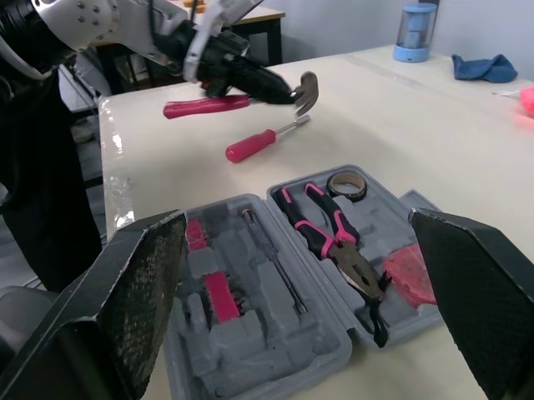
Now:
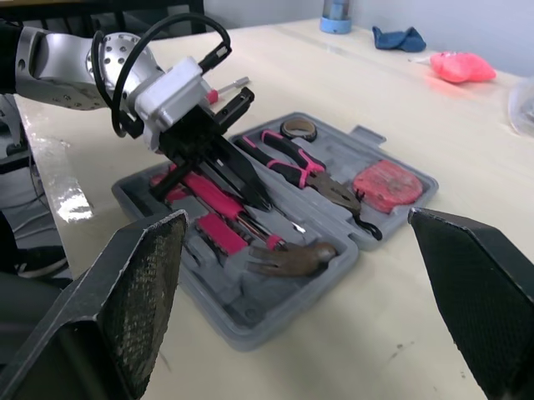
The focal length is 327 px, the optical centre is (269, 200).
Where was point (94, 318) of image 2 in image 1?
on the gripper
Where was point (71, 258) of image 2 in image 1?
hidden
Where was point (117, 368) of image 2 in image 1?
on the gripper
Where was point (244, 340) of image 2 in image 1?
out of view
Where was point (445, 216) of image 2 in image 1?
on the gripper
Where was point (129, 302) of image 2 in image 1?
on the gripper
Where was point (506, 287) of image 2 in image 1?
on the gripper
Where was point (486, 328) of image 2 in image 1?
on the gripper
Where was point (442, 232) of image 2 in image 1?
on the gripper
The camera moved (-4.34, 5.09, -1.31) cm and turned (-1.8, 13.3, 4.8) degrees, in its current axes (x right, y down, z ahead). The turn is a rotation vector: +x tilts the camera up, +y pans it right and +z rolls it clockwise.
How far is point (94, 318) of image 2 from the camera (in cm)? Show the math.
Same point in image 1: it moves with the camera, so can't triangulate
Estimated depth: about 5.4 cm
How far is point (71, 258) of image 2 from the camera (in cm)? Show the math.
Same point in image 1: hidden, so can't triangulate
Estimated depth: about 25.0 cm
